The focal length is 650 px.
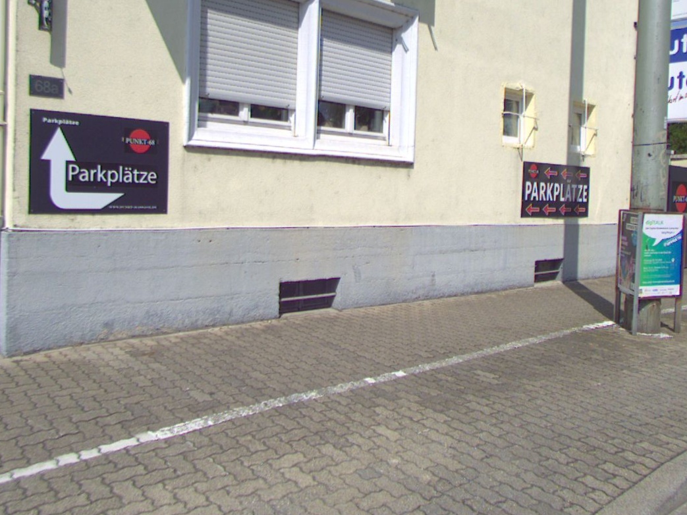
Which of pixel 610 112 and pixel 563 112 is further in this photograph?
pixel 610 112

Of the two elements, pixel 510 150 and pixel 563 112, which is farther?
pixel 563 112

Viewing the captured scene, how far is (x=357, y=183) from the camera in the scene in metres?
7.43

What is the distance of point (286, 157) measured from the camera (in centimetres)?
674

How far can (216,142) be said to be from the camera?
6149 mm

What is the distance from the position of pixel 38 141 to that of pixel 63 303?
127cm

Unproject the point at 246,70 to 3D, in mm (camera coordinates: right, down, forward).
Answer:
(-983, -1833, 6524)

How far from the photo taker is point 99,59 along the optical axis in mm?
5349

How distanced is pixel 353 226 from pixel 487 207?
257 centimetres

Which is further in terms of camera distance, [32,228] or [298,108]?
[298,108]

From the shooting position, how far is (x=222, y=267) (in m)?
6.27

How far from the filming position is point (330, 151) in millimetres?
7111

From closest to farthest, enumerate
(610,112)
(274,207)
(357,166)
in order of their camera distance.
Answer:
(274,207), (357,166), (610,112)

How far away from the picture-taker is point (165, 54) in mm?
5749

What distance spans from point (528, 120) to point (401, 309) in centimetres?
404

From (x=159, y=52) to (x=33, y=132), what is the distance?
4.28ft

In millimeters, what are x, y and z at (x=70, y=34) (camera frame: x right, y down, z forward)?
(-2232, -1751, 5165)

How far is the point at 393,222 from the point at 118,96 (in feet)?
11.9

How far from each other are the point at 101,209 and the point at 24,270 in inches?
30.3

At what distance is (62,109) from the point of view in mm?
5134

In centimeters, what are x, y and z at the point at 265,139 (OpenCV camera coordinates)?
(-80, -115, 658)

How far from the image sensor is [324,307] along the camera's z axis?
7.35 meters

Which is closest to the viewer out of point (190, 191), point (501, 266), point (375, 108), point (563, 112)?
point (190, 191)
